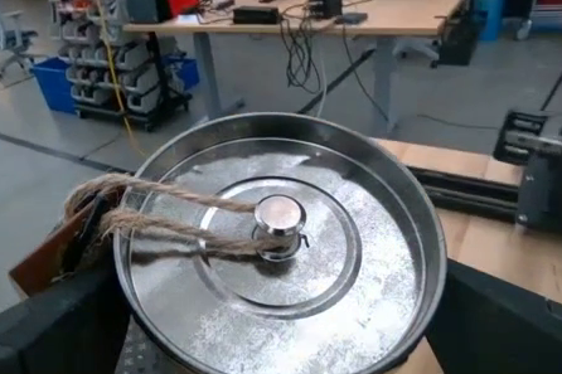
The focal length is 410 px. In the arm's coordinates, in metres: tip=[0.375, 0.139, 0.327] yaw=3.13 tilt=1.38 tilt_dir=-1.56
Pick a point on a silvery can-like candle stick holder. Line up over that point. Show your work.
Silvery can-like candle stick holder: pixel (272, 272)
Going straight down, the gripper lands at: (276, 271)
Offset right in the picture: about -0.001 m
Offset up in the picture: about -0.012 m
Picture right, in the arm's axes = (cos(yaw), sin(yaw)) = (cos(3.13), sin(3.13)) = (-1.000, 0.012)
Picture up, in the arm's axes = (-sin(yaw), cos(yaw)) = (-0.012, -1.000)
Move = offset right * picture right + offset up * picture up = -0.001 * (-1.000, 0.012) + (-0.012) * (-0.012, -1.000) = (0.001, 0.012) m
Goal = tip + move = (0.375, 0.139) + (0.001, 0.012) = (0.376, 0.151) m
Length of the move = sqrt(0.001^2 + 0.012^2) = 0.012 m
Lined up already (within 0.02 m)? 0.012 < 0.02, so yes
